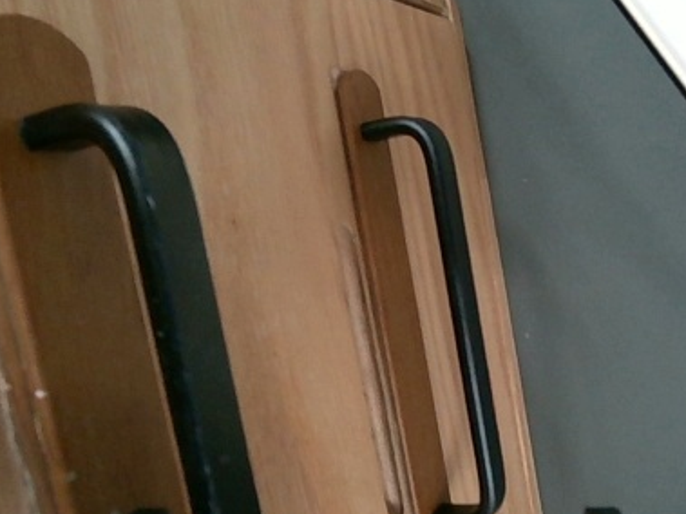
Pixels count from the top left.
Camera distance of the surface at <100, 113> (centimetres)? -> 13.7
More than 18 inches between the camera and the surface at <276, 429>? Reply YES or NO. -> NO.
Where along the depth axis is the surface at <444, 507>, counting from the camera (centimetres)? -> 28.5
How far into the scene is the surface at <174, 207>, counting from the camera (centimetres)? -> 13.7
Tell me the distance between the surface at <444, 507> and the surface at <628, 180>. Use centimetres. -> 18.9
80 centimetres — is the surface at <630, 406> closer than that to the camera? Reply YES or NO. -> YES.
